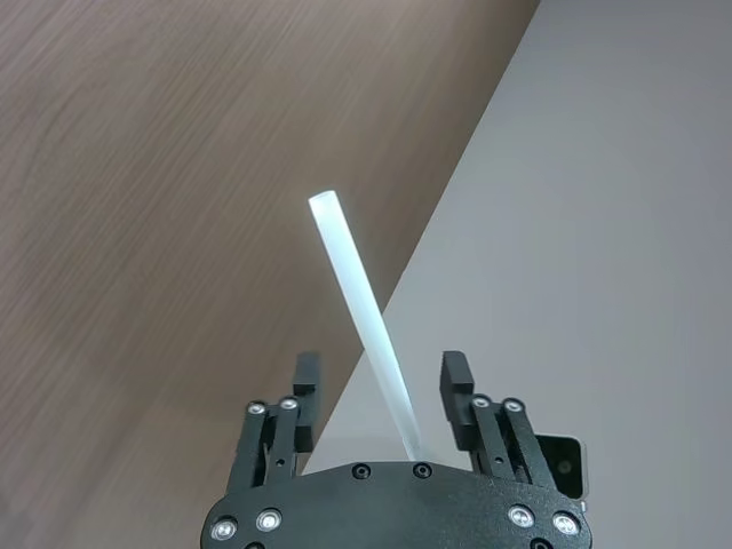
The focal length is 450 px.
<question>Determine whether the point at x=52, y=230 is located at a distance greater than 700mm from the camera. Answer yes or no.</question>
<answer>no</answer>
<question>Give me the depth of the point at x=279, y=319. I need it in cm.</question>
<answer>It's 54.7cm away.</answer>
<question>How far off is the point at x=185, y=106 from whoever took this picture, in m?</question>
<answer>Looks like 0.336m.</answer>
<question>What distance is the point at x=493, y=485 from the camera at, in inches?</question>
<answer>Around 3.7in.</answer>
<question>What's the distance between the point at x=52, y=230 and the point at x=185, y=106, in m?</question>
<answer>About 0.129m.</answer>
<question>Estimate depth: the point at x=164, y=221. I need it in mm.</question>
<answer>About 354mm.</answer>
